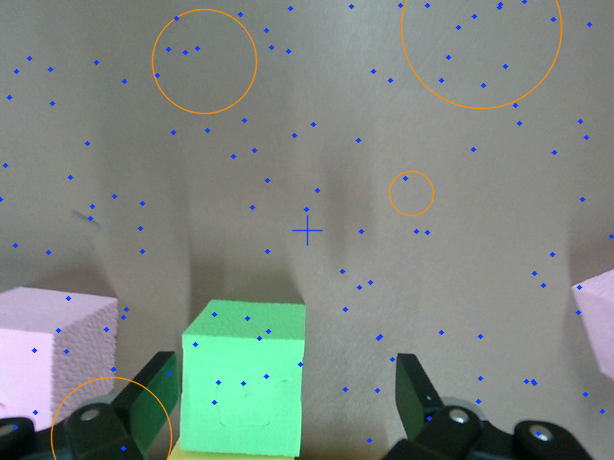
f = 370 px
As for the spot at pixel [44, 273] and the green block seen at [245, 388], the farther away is the spot at pixel [44, 273].
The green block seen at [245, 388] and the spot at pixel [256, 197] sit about 11.0 cm from each other.
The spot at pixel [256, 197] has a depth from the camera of 22.8 cm.
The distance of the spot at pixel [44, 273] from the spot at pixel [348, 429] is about 22.0 cm.
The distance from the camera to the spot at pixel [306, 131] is 22.4 cm.
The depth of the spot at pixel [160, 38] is 21.7 cm.
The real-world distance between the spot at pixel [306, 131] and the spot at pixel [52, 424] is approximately 20.4 cm.
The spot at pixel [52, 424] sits 18.2 cm from the camera.
